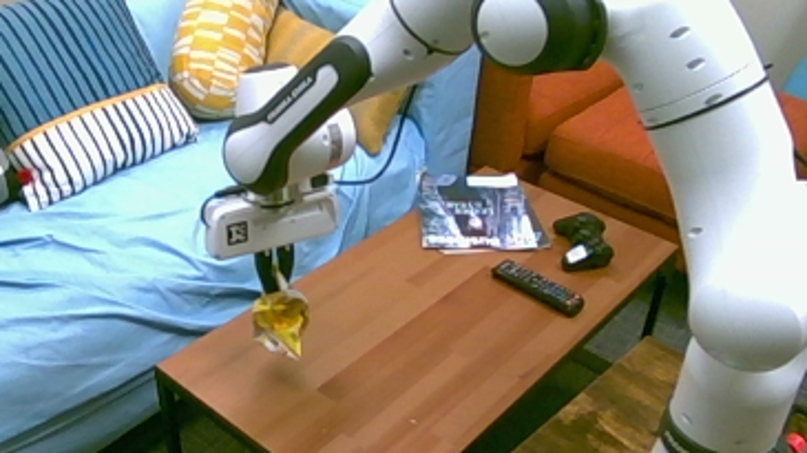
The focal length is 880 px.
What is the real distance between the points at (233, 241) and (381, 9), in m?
0.414
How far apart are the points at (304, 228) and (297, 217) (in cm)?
2.2
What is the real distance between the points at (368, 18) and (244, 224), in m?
0.379
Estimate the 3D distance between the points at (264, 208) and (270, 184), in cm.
16.3
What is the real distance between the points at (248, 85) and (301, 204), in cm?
19.8
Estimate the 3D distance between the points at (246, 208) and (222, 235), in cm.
4.9
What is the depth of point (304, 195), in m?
1.225
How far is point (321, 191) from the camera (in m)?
1.239
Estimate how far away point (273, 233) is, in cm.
123.3
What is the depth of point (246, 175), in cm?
104.5
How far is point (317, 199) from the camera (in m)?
1.251
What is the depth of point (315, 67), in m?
0.954
